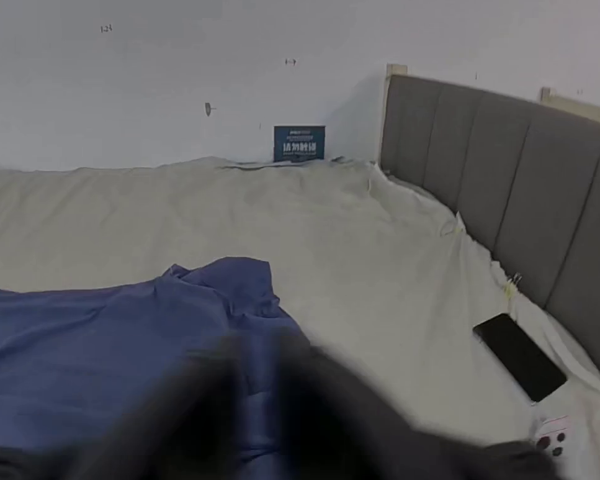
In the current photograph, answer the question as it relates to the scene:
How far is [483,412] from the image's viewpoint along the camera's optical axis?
356 mm

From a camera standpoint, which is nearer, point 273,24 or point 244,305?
point 244,305

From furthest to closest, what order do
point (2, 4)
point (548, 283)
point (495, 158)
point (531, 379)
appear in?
point (2, 4) > point (495, 158) > point (548, 283) > point (531, 379)

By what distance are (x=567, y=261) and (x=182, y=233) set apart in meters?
0.67

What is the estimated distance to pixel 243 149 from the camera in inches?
45.50

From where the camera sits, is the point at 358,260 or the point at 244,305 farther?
the point at 358,260

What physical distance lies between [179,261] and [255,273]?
15.7cm

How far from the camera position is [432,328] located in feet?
1.54

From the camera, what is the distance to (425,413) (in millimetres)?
362

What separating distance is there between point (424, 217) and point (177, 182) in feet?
2.11

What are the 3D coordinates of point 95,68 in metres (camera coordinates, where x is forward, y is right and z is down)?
(0.917, -0.666, -0.541)

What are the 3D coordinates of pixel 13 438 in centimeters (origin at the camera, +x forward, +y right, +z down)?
(26.2, -29.5, 23.6)

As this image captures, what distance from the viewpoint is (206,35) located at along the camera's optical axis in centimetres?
94.5

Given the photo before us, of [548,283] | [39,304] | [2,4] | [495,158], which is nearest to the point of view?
[39,304]

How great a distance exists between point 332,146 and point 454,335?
0.89m

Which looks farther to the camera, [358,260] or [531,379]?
[358,260]

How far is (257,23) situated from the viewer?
37.67 inches

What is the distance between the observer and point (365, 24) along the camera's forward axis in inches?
40.07

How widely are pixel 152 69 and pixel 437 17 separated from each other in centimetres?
102.4

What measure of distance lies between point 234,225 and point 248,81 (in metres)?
0.58

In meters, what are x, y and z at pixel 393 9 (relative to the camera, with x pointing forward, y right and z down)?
(1.006, 0.343, -0.767)

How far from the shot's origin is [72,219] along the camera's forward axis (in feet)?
2.24

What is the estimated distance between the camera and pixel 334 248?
64.5 centimetres
